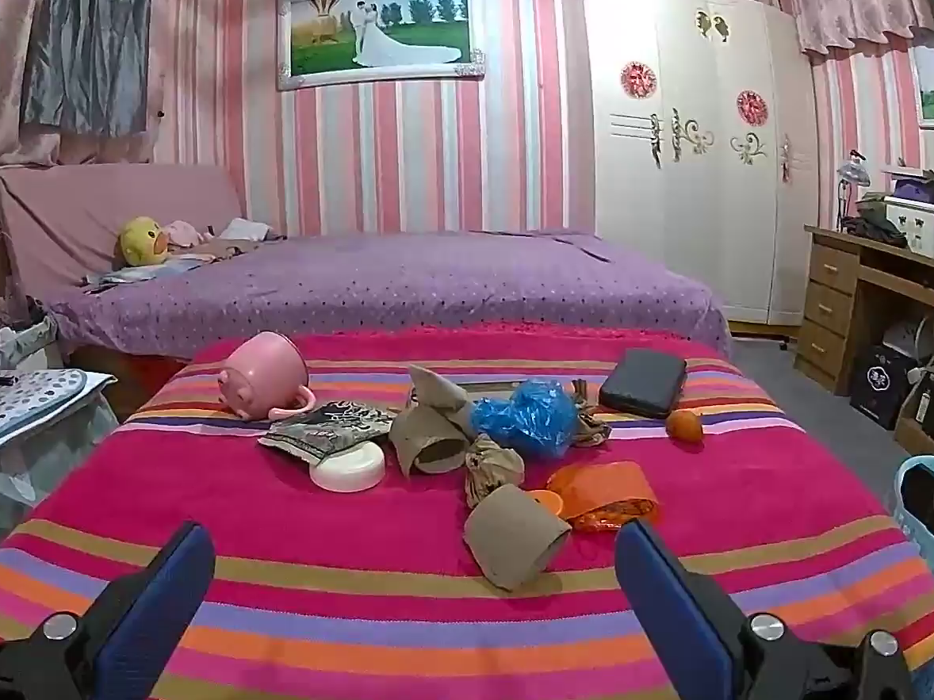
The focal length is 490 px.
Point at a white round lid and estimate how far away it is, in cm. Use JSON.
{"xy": [348, 472], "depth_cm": 36.2}
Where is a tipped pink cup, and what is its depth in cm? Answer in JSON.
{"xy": [262, 374], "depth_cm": 45.5}
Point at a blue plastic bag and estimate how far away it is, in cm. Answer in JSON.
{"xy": [527, 415], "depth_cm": 36.6}
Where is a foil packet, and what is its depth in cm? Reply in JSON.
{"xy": [323, 430], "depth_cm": 40.4}
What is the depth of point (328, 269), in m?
1.570
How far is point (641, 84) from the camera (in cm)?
203.9
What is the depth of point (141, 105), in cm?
176.1
